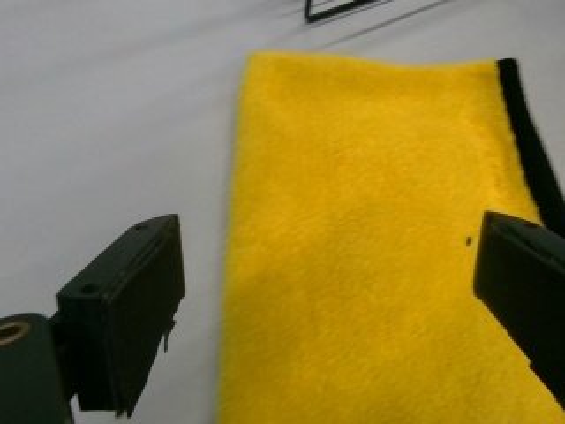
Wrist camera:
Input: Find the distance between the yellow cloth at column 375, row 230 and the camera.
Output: 0.175 metres.
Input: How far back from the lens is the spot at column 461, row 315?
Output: 0.158 metres.
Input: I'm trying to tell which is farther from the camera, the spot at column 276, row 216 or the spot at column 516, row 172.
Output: The spot at column 516, row 172.
